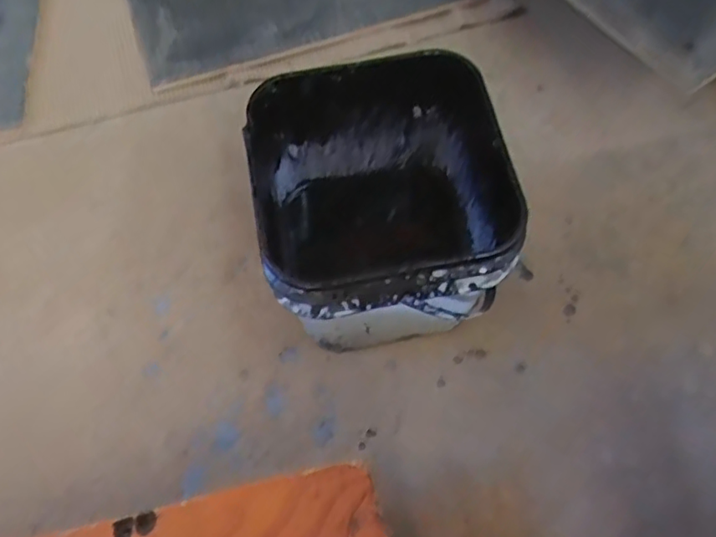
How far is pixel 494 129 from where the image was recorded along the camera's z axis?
0.494 metres

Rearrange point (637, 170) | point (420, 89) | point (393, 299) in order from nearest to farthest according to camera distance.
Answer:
point (393, 299), point (420, 89), point (637, 170)

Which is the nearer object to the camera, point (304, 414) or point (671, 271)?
point (304, 414)

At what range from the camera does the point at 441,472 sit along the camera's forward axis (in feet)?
1.881

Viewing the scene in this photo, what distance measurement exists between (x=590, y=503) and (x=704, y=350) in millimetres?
209

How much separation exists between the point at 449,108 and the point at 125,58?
0.439m

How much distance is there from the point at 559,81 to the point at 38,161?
61.8 cm

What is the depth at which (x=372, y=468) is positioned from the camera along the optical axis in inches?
22.61

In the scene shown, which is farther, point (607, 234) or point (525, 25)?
point (525, 25)

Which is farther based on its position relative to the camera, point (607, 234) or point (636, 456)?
point (607, 234)

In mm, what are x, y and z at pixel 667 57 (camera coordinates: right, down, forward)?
(311, -212, 615)

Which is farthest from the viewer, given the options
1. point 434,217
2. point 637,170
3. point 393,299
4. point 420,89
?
point 637,170

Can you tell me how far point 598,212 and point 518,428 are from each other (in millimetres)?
264

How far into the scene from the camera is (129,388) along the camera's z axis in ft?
2.021

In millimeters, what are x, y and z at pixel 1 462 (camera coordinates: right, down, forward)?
(-347, 189, 596)

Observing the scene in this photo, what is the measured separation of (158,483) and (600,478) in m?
0.415

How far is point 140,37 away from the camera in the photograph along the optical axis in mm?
771

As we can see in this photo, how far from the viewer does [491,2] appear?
78.7 centimetres

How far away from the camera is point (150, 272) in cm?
65.8

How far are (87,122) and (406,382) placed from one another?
18.86 inches

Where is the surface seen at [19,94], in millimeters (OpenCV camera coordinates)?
(-413, -212, 749)

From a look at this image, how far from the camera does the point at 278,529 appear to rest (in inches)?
17.88

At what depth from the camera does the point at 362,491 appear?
46.1 cm
